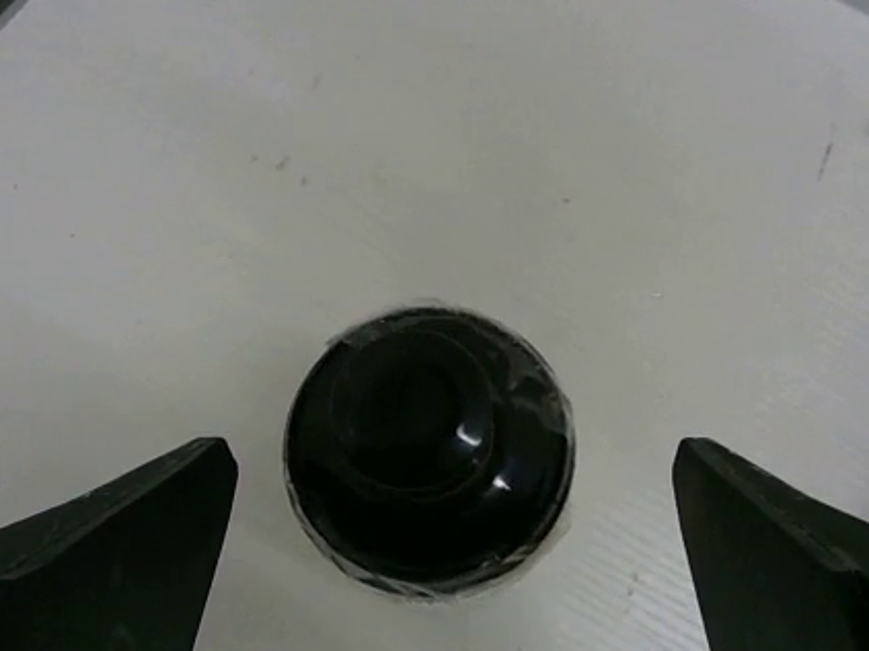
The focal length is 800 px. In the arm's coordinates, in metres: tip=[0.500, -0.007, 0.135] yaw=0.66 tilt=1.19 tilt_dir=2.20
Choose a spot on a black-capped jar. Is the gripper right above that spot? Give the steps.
Black-capped jar: at (426, 450)
Spot straight below the gripper: (450, 457)
Gap right in the picture ≈ -0.004 m
Gap up in the picture ≈ -0.004 m
Picture right, in the arm's axes = (cos(yaw), sin(yaw)) = (cos(0.66), sin(0.66)) = (0.790, 0.613)
Picture up, in the arm's axes = (-sin(yaw), cos(yaw)) = (-0.613, 0.790)
Move = gap right × picture right + gap up × picture up = -0.004 × (0.790, 0.613) + (-0.004) × (-0.613, 0.790) = (-0.001, -0.006) m
Goal = tip + move = (0.500, -0.007) + (-0.001, -0.006) = (0.499, -0.013) m
Distance to move = √((-0.001)² + (-0.006)²) = 0.006 m
Lined up (within 0.02 m)? 0.006 < 0.02, so yes
